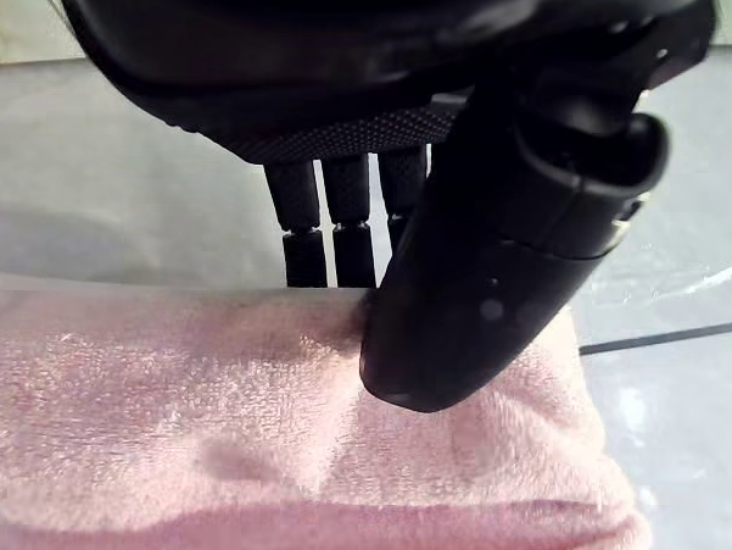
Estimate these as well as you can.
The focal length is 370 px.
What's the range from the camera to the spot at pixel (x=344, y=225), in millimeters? 118 millimeters
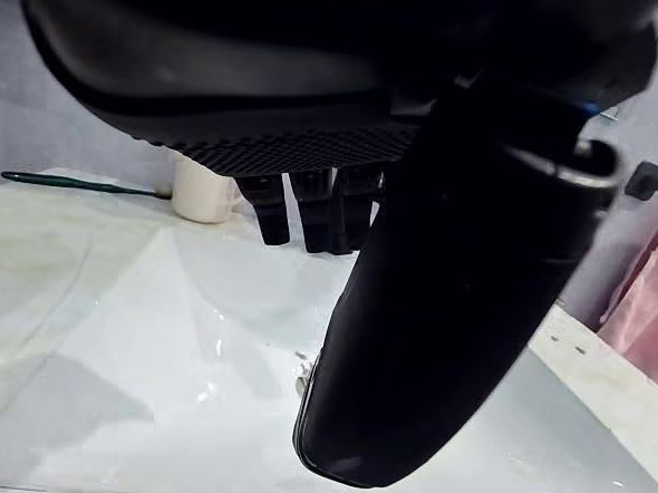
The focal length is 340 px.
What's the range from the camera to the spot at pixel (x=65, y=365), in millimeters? 214 millimeters
